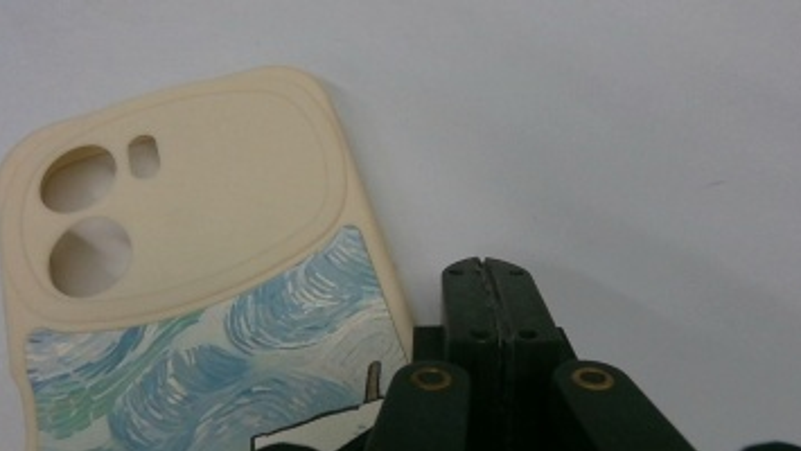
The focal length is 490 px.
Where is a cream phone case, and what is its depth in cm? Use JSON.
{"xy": [208, 319], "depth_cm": 10.4}
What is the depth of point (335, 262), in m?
0.11
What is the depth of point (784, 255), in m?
0.13
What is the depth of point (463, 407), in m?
0.06
